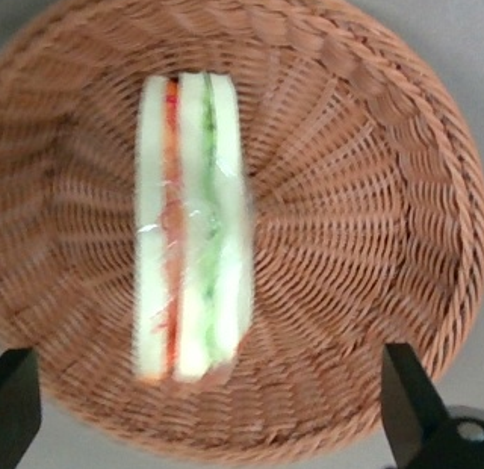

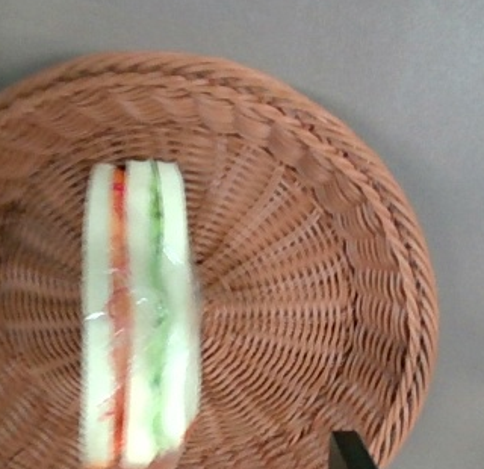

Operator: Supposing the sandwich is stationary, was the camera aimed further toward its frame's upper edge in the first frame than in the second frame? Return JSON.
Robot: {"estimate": "no"}
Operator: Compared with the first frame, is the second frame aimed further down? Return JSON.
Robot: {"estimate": "no"}
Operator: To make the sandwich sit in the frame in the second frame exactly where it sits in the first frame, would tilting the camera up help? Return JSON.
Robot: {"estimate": "no"}
